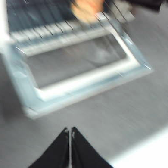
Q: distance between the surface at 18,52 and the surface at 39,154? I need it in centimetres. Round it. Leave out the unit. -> 20
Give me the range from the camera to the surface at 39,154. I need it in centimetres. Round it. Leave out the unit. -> 34
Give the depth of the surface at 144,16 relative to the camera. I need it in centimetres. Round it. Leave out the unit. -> 60
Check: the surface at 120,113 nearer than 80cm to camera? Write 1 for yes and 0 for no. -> 1
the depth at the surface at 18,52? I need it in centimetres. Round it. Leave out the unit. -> 38
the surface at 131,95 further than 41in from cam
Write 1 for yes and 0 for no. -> 0
